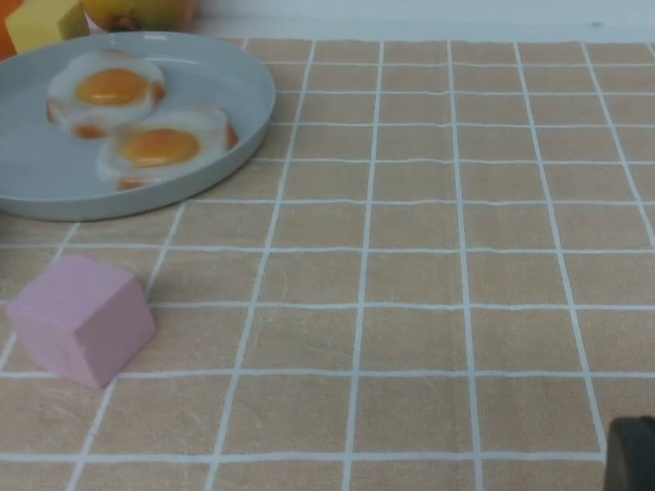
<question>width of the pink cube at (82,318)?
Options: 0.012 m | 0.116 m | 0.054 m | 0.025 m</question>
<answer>0.054 m</answer>
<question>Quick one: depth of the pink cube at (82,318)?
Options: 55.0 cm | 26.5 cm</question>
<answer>26.5 cm</answer>
